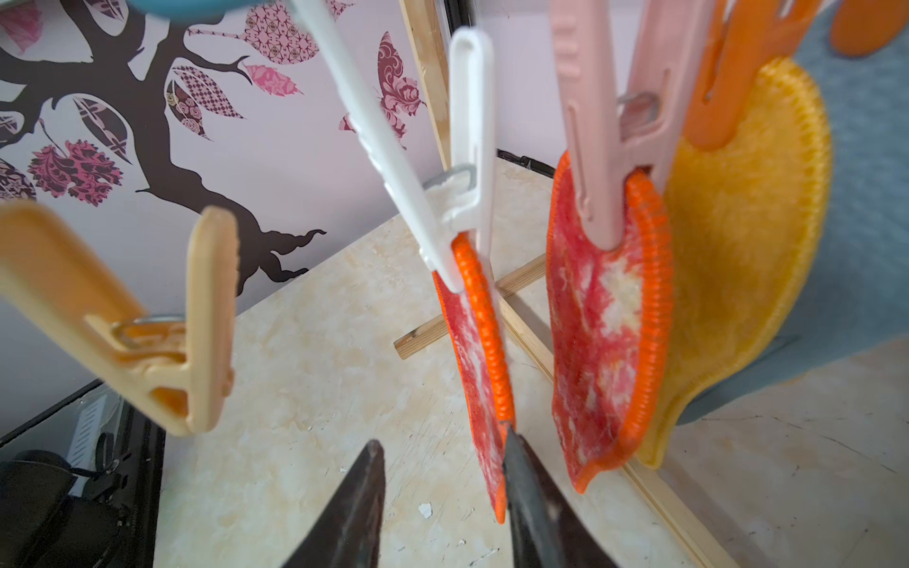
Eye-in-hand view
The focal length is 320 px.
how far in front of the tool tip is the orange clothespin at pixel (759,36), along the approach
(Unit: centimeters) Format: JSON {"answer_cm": 3.4}
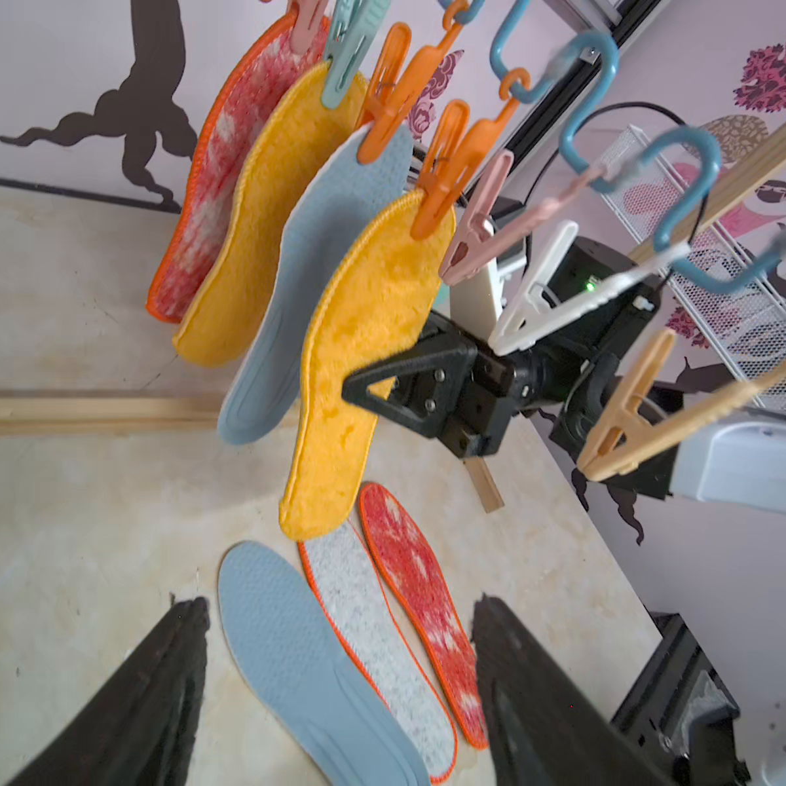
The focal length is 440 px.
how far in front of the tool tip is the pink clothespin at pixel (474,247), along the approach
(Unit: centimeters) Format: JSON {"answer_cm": 17.3}
